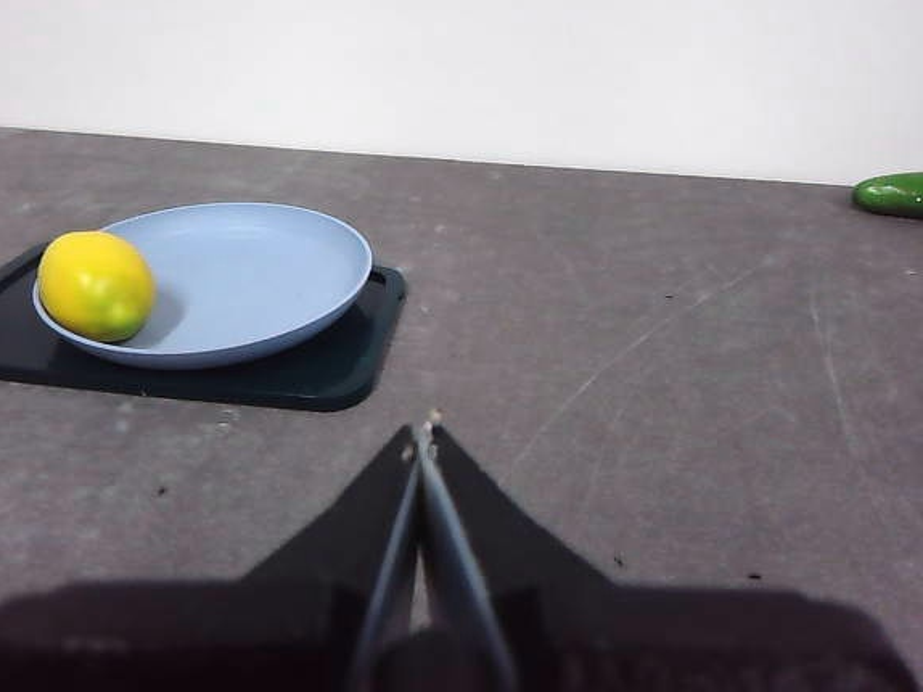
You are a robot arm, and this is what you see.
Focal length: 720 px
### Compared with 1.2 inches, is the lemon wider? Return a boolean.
true

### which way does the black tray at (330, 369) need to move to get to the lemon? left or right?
left

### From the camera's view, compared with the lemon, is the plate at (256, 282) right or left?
right

